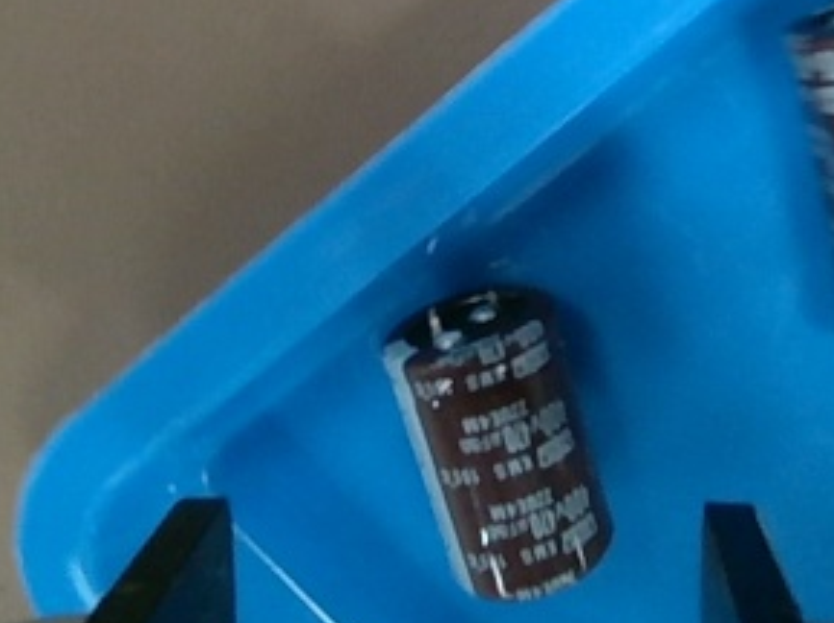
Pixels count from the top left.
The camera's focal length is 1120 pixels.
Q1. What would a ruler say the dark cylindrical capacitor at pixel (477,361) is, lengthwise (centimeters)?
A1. 5.1

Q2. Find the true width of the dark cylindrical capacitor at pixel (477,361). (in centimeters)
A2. 2.6

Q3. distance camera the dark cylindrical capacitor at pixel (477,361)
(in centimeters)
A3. 17.6

